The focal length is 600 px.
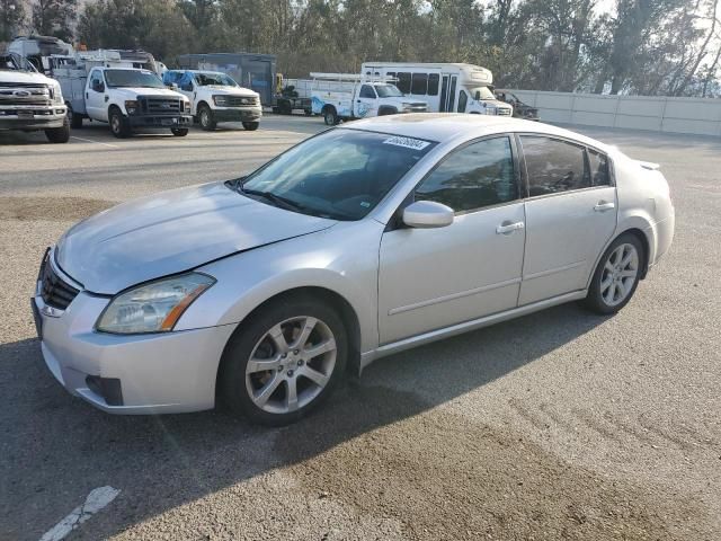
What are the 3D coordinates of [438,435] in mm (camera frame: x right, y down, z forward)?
(413, 871, 3146)

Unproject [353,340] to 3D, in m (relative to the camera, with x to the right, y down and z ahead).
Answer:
(-0.04, 0.39, 3.32)

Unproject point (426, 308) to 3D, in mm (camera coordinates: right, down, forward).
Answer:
(392, 225, 3549)

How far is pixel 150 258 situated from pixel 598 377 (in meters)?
2.85

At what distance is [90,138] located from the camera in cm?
1590

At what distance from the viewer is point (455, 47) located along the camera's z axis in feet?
161

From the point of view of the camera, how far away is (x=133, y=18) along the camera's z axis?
180ft

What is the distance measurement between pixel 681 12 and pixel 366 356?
55535mm

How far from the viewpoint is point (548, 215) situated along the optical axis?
406 centimetres

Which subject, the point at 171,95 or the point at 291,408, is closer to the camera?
the point at 291,408

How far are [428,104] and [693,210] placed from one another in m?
17.6

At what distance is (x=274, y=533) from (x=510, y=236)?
233cm

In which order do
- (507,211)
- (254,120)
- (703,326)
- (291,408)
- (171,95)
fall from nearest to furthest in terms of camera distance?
(291,408)
(507,211)
(703,326)
(171,95)
(254,120)

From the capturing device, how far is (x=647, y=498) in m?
2.74

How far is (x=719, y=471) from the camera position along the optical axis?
2.96 metres

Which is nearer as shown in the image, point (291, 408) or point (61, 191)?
point (291, 408)

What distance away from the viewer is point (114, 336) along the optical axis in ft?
8.85

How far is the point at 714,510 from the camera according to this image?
2.69 metres

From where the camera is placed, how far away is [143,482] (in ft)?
8.79

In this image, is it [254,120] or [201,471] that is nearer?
[201,471]

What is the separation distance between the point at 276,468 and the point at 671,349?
306 cm

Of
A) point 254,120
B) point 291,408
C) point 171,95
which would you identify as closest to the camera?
point 291,408

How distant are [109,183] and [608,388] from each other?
8.16m
